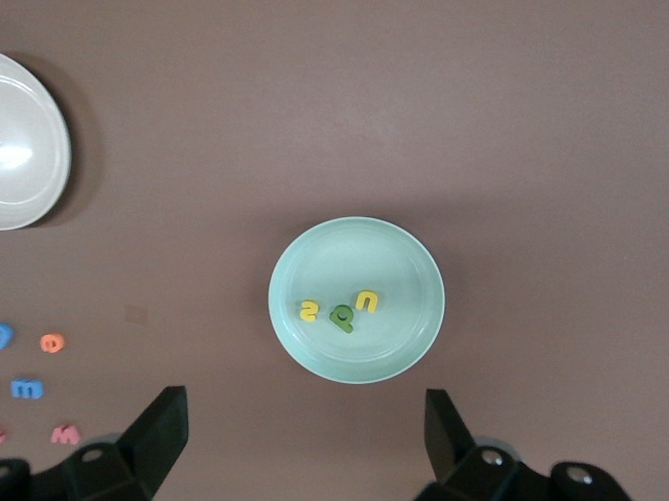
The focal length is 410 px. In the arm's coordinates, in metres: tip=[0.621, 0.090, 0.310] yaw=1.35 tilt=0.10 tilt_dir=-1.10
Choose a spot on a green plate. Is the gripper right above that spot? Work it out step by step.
Green plate: at (347, 256)
Going straight down, the gripper lands at: (346, 254)
Gap right in the picture: about 0.001 m
Gap up in the picture: about -0.002 m
Picture right, in the arm's axes = (cos(yaw), sin(yaw)) = (cos(1.35), sin(1.35)) = (0.219, 0.976)
Picture up, in the arm's axes = (-sin(yaw), cos(yaw)) = (-0.976, 0.219)
Move = gap right * picture right + gap up * picture up = 0.001 * (0.219, 0.976) + (-0.002) * (-0.976, 0.219) = (0.002, 0.001) m
New position = tip + move = (0.621, 0.090) + (0.002, 0.001) = (0.623, 0.091) m
Distance to move = sqrt(0.002^2 + 0.001^2) = 0.002 m
Lined up (within 0.02 m)? 0.002 < 0.02, so yes
